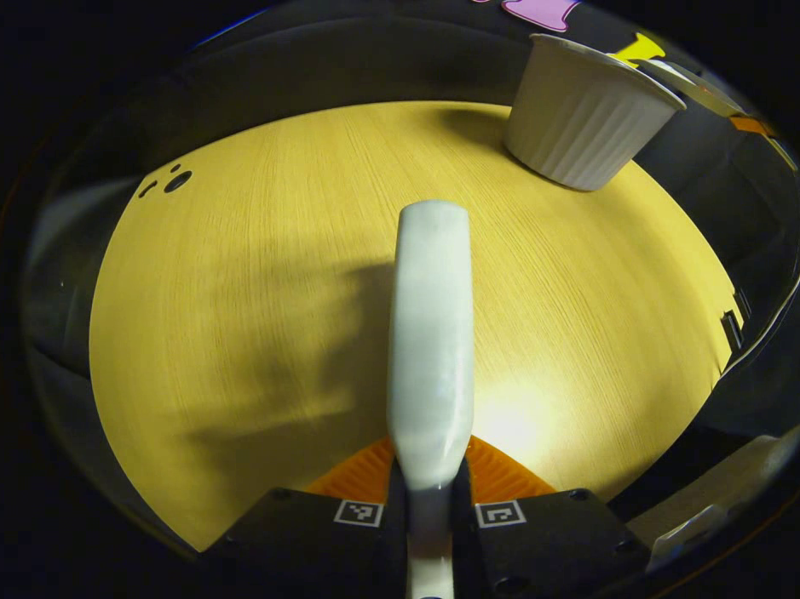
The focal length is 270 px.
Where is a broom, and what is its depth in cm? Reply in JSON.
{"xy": [431, 340], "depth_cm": 10.2}
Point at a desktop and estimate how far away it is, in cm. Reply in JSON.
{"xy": [239, 298], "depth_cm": 16.9}
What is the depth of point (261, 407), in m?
0.150
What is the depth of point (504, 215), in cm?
22.9
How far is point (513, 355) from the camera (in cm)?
18.5
